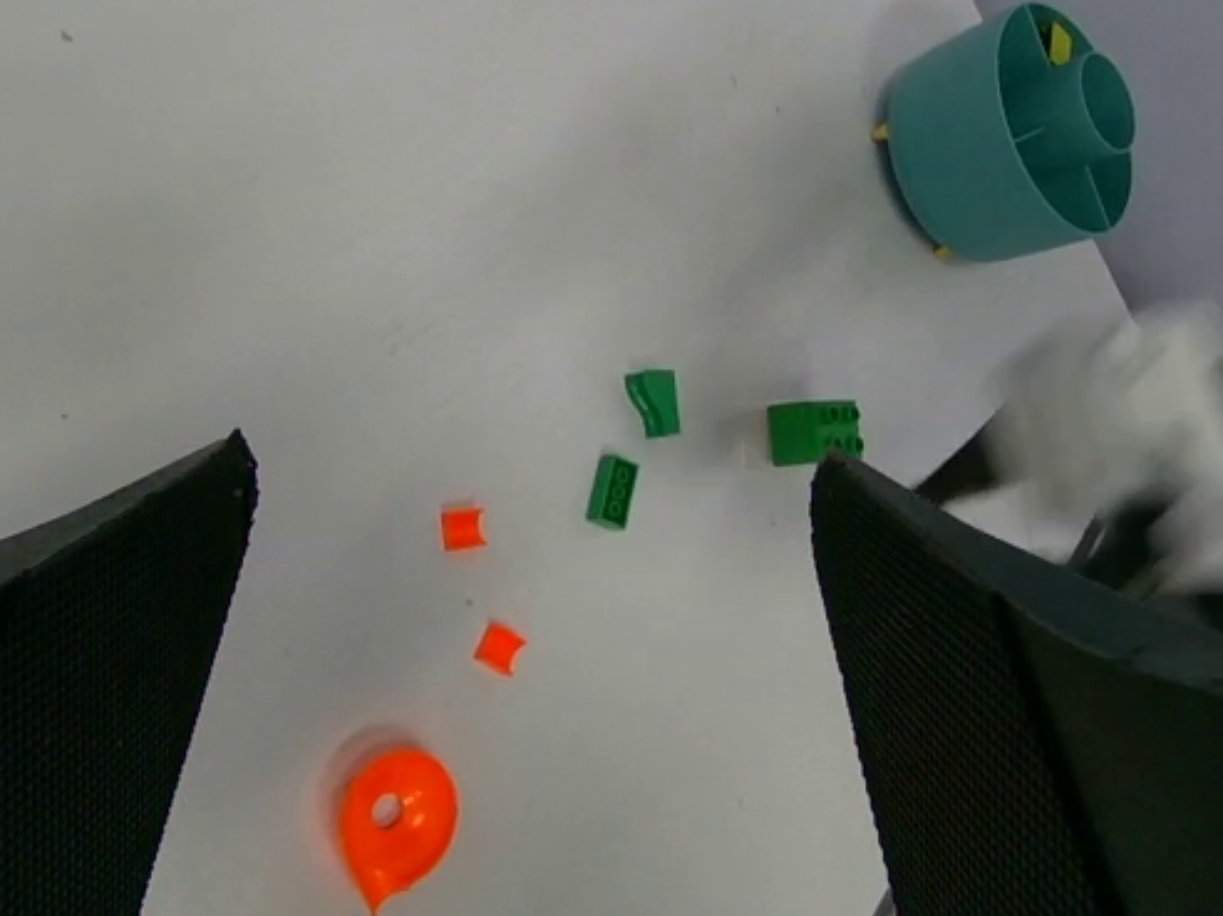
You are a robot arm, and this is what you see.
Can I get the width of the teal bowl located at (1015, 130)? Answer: Roughly 14.6cm.
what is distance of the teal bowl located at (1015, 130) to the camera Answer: Roughly 57.7cm.
